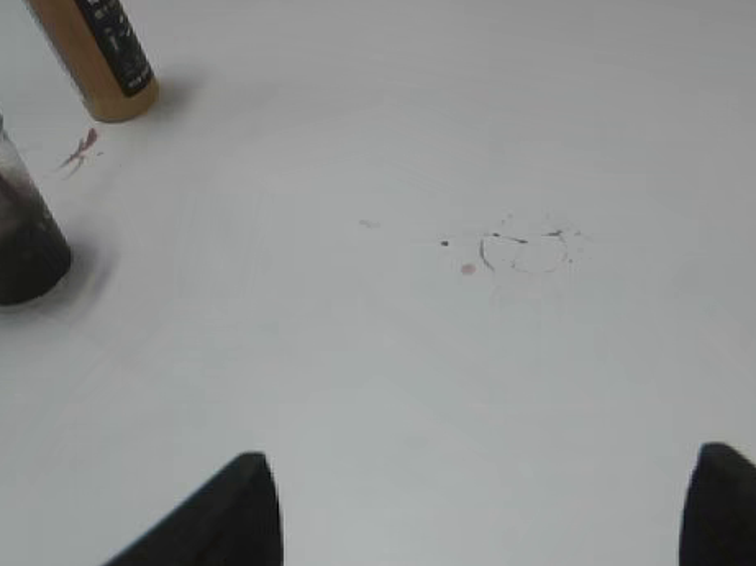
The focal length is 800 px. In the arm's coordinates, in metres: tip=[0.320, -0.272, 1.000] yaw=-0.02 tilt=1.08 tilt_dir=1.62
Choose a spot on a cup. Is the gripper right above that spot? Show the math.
Cup: pixel (5, 205)
Spot straight below the gripper: below the picture
Error right in the picture ~ -0.257 m
Error up in the picture ~ 0.257 m
Picture right, in the arm's axes = (cos(yaw), sin(yaw)) = (cos(-0.02), sin(-0.02)) = (1.000, -0.020)
Picture up, in the arm's axes = (-sin(yaw), cos(yaw)) = (0.020, 1.000)
Move = error right * picture right + error up * picture up = -0.257 * (1.000, -0.020) + 0.257 * (0.020, 1.000) = (-0.252, 0.262) m
New position = tip + move = (0.320, -0.272) + (-0.252, 0.262) = (0.068, -0.010) m
Distance to move = sqrt((-0.252)**2 + 0.262**2) = 0.364 m
Lined up (within 0.02 m)? 0.364 >= 0.02, so no
